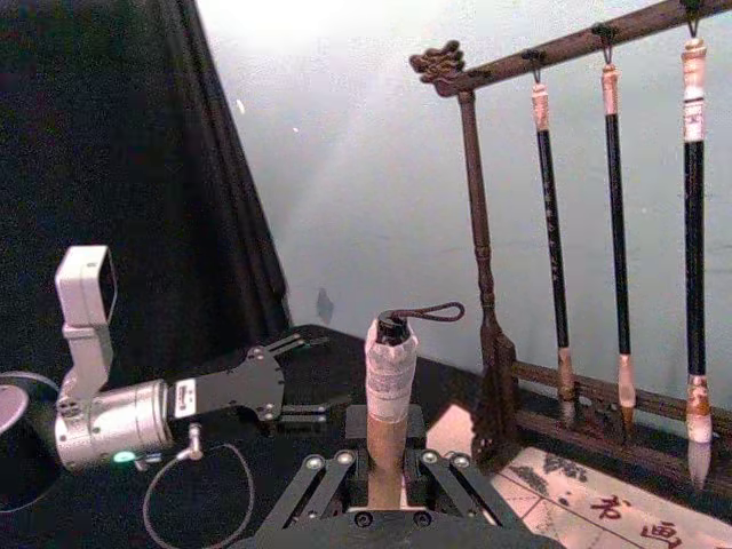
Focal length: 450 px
- Estimate the depth separation of the surface at (x=711, y=184) relative to the surface at (x=386, y=436). Give it in inches. Reply in plain English.
- That's about 8.0 inches.
- What's the distance to the surface at (x=220, y=190) from the camera position? Give it in inches. Reply in plain English.
- That's 36.1 inches.
- Estimate the distance from the camera to the surface at (x=701, y=412). Give it in inches. Reply in plain English.
- That's 10.5 inches.
